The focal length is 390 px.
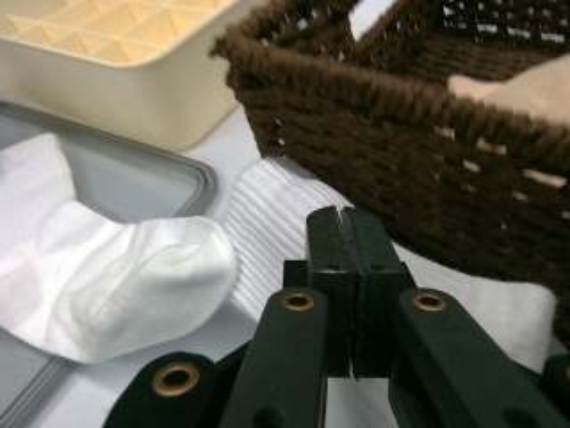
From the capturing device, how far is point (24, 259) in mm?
241

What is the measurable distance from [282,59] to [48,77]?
262mm

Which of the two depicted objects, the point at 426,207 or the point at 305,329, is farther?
the point at 426,207

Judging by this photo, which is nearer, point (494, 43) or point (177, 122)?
point (177, 122)

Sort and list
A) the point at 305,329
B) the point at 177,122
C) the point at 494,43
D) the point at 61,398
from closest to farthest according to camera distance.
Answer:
the point at 305,329 < the point at 61,398 < the point at 177,122 < the point at 494,43

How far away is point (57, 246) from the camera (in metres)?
0.242

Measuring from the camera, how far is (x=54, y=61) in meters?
0.279

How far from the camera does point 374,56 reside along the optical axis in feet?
0.780

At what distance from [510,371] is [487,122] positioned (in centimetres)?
6.9

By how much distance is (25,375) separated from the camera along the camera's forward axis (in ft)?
0.659

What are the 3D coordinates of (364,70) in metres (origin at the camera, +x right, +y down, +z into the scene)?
(0.024, -0.043, 0.115)

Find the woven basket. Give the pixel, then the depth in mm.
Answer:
[428,141], 115 mm

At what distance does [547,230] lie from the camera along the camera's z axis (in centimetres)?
11.4

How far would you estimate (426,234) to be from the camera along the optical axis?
15.7 centimetres

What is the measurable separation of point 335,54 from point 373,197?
0.277 ft

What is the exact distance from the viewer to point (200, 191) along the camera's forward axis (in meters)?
0.262

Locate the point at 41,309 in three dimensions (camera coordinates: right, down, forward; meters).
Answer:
(-0.131, 0.052, 0.216)

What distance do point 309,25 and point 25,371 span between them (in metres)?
0.219
